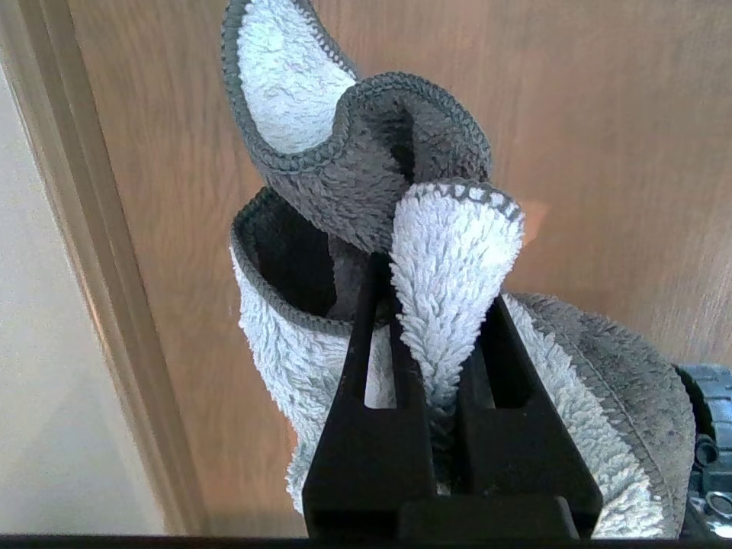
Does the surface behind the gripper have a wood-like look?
Yes, it does.

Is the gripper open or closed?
The gripper is closed on part of the fabric it is holding.

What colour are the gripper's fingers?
Black

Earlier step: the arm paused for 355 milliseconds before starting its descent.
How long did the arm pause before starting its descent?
355 milliseconds

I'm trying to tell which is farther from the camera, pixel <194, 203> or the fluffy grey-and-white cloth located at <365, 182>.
Pixel <194, 203>.

